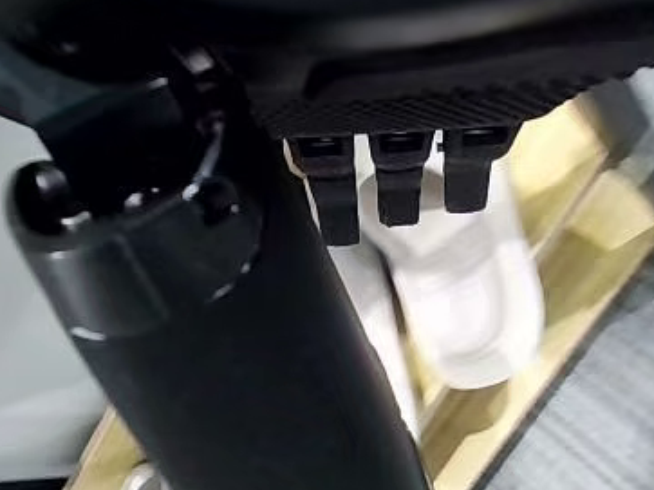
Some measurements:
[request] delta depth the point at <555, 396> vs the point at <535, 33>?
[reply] ~58.6cm
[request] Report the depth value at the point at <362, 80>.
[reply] ~6.0cm
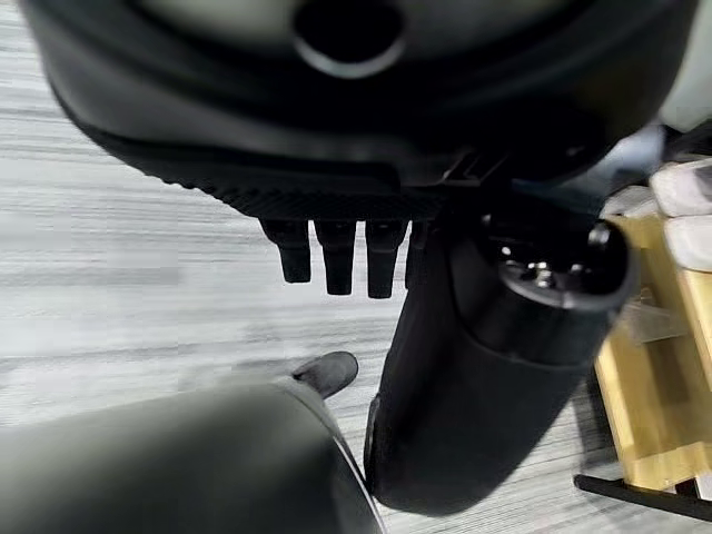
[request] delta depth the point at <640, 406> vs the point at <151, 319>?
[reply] ~8.4cm
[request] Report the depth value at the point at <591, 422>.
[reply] ~64.6cm
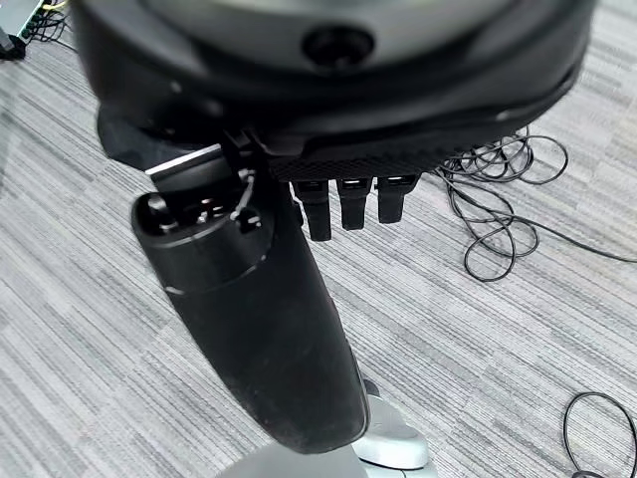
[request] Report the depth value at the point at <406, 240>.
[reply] ~70.1cm
